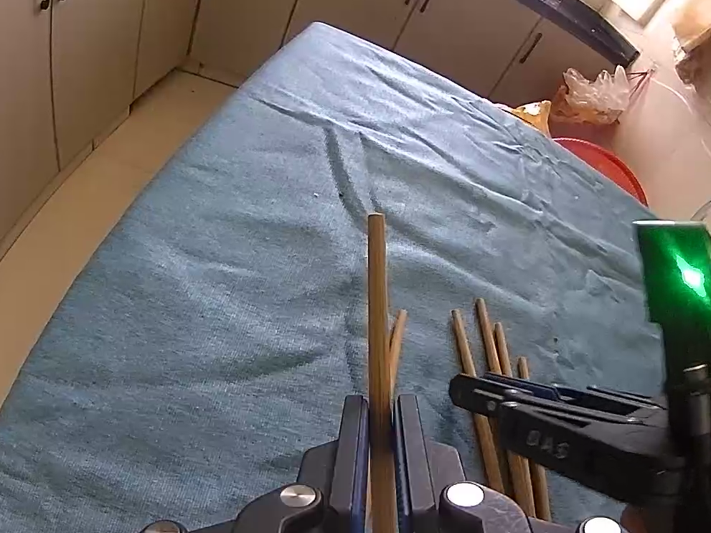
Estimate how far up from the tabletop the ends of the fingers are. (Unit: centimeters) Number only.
8.6
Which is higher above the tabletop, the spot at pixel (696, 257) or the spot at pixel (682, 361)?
spot at pixel (696, 257)
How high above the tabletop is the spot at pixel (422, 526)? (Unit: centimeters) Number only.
12.7
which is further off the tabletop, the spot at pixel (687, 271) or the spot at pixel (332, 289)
spot at pixel (687, 271)
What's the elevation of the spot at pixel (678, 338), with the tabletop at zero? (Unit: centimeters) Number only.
13.8
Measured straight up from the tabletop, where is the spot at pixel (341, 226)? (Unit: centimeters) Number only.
0.0
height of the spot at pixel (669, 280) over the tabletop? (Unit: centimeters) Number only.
14.6
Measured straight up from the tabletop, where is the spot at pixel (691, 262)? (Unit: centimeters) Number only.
15.6
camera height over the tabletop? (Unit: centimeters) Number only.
20.2
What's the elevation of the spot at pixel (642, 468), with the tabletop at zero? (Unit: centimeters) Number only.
11.5
